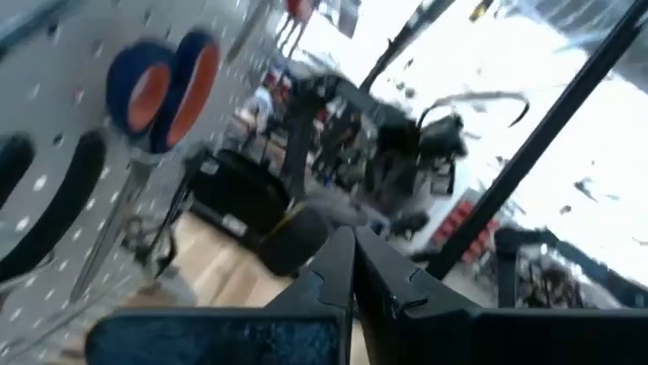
The photo places point (396, 283) at a depth of 6.8 cm.
The photo places point (208, 188) at a depth of 33.8 cm.
The photo places point (593, 321) at a depth of 3.5 cm.
The photo places point (455, 339) at a depth of 4.1 cm.
The photo places point (436, 250) at a depth of 71.8 cm.
